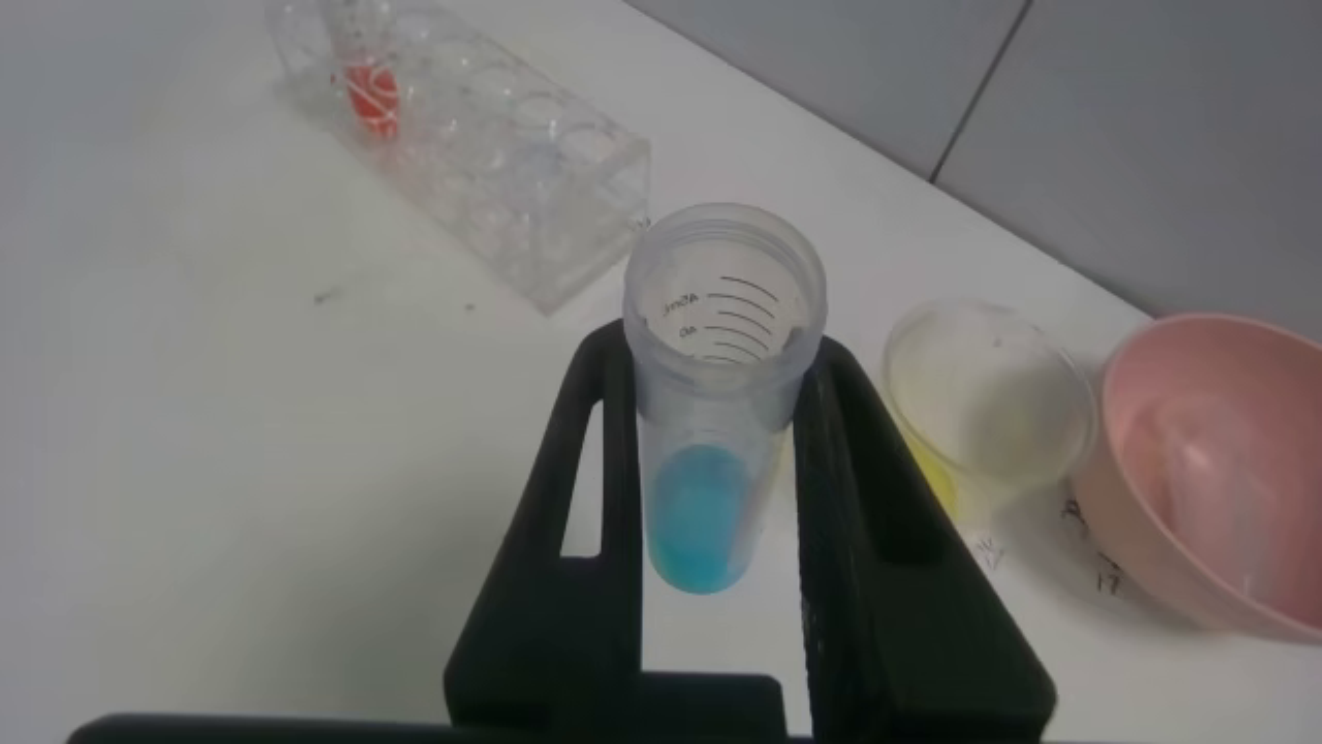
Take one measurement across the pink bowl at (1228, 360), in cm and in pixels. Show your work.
True span ≈ 14.3 cm
Edges: (1198, 315), (1198, 623)
Apparent span = 623 - 315 = 308 px
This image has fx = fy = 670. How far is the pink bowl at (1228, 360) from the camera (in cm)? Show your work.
Depth = focal length * true span / apparent span = 670 * 14.3 / 308 = 31.1 cm
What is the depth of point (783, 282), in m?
0.117
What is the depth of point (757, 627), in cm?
29.9
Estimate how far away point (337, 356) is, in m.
0.356
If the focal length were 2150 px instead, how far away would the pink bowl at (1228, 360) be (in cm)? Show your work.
Depth = focal length * true span / apparent span = 2150 * 14.3 / 308 = 99.8 cm
